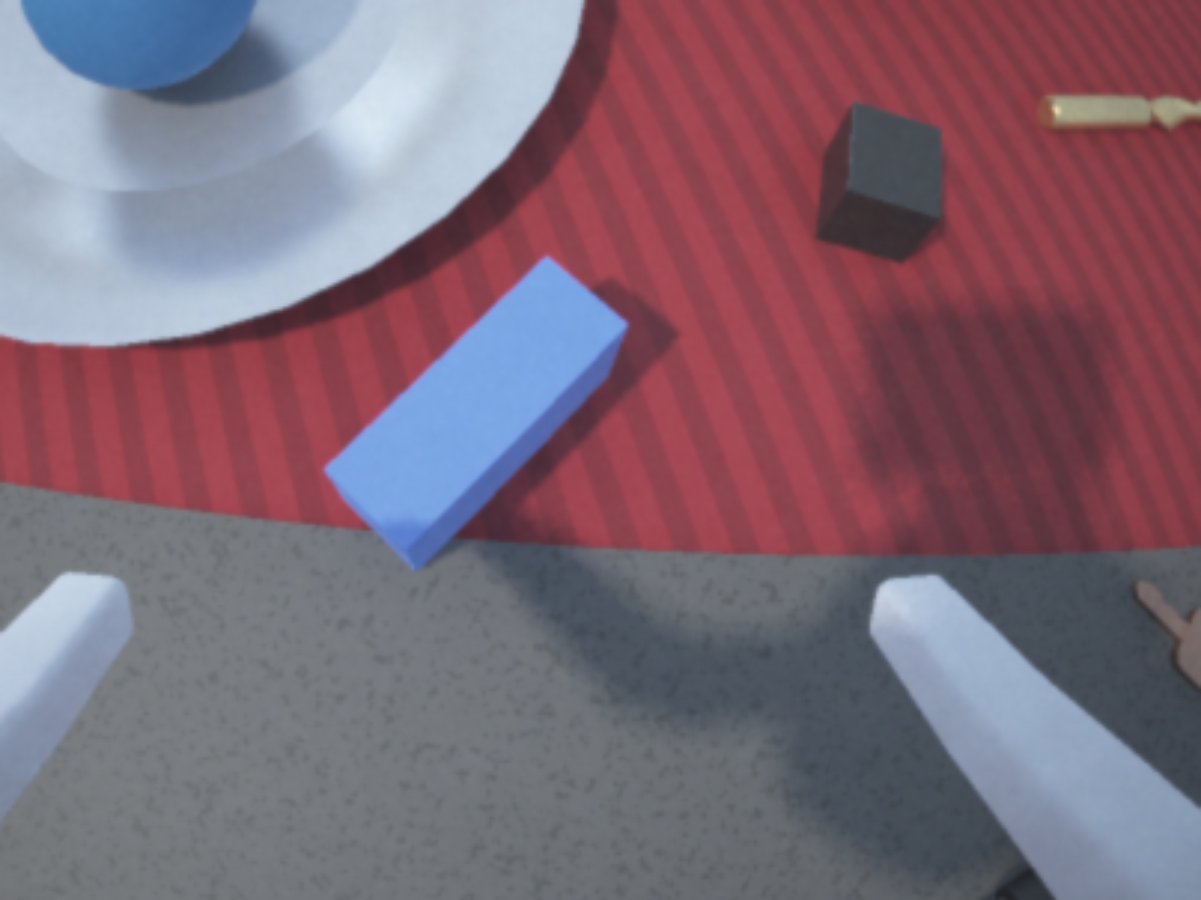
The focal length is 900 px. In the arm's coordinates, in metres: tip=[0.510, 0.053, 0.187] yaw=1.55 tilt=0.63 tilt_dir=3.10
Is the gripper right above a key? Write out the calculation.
Key: at (1190, 636)
Where the gripper would land if lowered vertically: (491, 653)
Offset right in the picture ≈ 0.195 m
Offset up in the picture ≈ -0.012 m
Picture right, in the arm's axes = (cos(yaw), sin(yaw)) = (cos(1.55), sin(1.55)) = (0.021, 1.000)
Picture up, in the arm's axes = (-sin(yaw), cos(yaw)) = (-1.000, 0.021)
Move = offset right × picture right + offset up × picture up = 0.195 × (0.021, 1.000) + (-0.012) × (-1.000, 0.021) = (0.016, 0.195) m
New position = tip + move = (0.510, 0.053) + (0.016, 0.195) = (0.526, 0.248) m
Distance to move = √(0.016² + 0.195²) = 0.196 m
Lined up (within 0.02 m)? 0.196 ≥ 0.02, so no
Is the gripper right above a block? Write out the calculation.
Block: at (478, 412)
Where the gripper would land if lowered vertically: (491, 653)
Offset right in the picture ≈ -0.004 m
Offset up in the picture ≈ 0.048 m
Picture right, in the arm's axes = (cos(yaw), sin(yaw)) = (cos(1.55), sin(1.55)) = (0.021, 1.000)
Picture up, in the arm's axes = (-sin(yaw), cos(yaw)) = (-1.000, 0.021)
Move = offset right × picture right + offset up × picture up = -0.004 × (0.021, 1.000) + 0.048 × (-1.000, 0.021) = (-0.048, -0.003) m
New position = tip + move = (0.510, 0.053) + (-0.048, -0.003) = (0.462, 0.050) m
Distance to move = √((-0.048)² + (-0.003)²) = 0.048 m
Lined up (within 0.02 m)? 0.048 ≥ 0.02, so no
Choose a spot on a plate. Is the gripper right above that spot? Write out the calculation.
Plate: at (257, 147)
Where the gripper would land if lowered vertically: (491, 653)
Offset right in the picture ≈ -0.067 m
Offset up in the picture ≈ 0.134 m
Picture right, in the arm's axes = (cos(yaw), sin(yaw)) = (cos(1.55), sin(1.55)) = (0.021, 1.000)
Picture up, in the arm's axes = (-sin(yaw), cos(yaw)) = (-1.000, 0.021)
Move = offset right × picture right + offset up × picture up = -0.067 × (0.021, 1.000) + 0.134 × (-1.000, 0.021) = (-0.135, -0.064) m
New position = tip + move = (0.510, 0.053) + (-0.135, -0.064) = (0.375, -0.011) m
Distance to move = √((-0.135)² + (-0.064)²) = 0.149 m
Lined up (within 0.02 m)? 0.149 ≥ 0.02, so no
